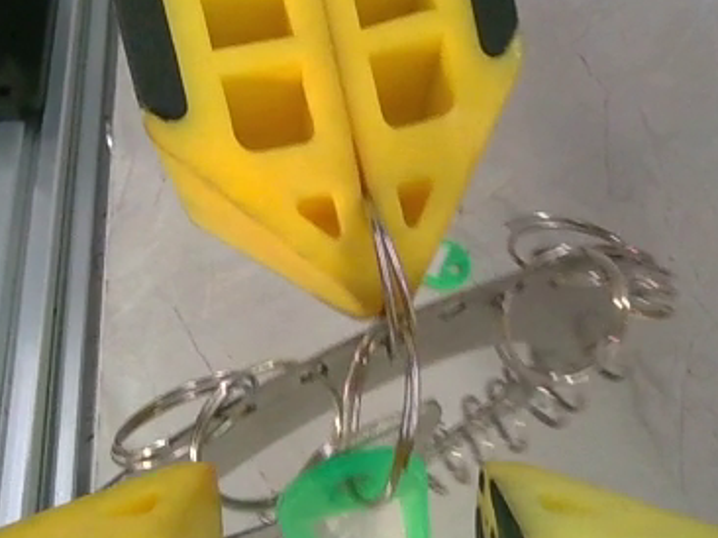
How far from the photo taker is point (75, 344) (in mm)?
297

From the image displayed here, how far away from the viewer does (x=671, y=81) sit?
373mm

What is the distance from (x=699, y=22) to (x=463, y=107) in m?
0.352

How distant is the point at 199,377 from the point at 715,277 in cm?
21.1

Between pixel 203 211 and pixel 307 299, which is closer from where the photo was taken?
pixel 203 211

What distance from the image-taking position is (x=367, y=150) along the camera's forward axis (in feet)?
0.321

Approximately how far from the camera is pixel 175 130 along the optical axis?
9.4 centimetres

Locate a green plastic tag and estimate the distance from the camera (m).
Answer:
(350, 527), 0.110 m

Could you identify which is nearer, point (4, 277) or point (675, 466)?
point (675, 466)

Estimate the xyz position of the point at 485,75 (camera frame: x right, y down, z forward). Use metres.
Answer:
(0.017, -0.025, 0.100)

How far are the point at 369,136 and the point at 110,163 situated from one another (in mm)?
266

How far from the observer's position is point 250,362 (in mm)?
294

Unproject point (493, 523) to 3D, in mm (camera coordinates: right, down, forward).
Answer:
(15, 28, 87)

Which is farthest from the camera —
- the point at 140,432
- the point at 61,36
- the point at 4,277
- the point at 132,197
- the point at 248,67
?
the point at 61,36

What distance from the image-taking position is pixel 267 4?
97mm

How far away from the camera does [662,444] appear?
286mm

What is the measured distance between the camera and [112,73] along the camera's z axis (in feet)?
1.189

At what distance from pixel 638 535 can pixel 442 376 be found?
22.3 cm
